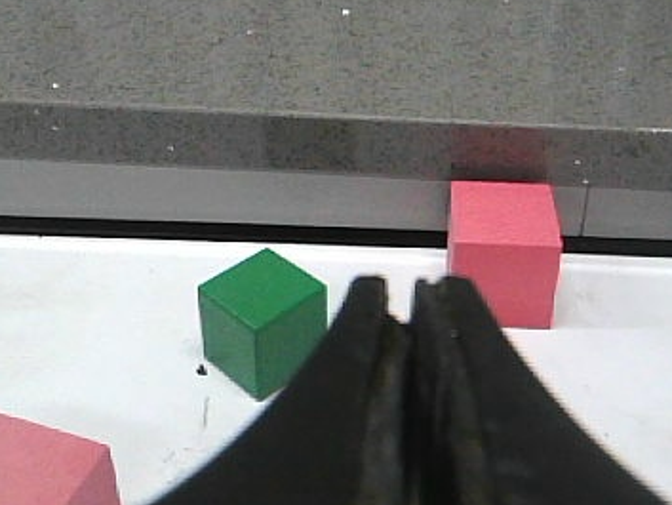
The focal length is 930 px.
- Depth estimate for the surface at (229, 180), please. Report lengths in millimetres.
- Around 587 mm.
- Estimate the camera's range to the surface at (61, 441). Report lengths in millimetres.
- Roughly 405 mm.
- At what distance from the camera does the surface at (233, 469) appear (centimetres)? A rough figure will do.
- Roughly 8 cm from the viewpoint.
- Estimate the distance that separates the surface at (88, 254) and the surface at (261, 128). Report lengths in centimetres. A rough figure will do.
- Just about 14 cm.
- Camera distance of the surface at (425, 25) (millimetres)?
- 644 mm.
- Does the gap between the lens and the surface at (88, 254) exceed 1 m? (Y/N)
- N
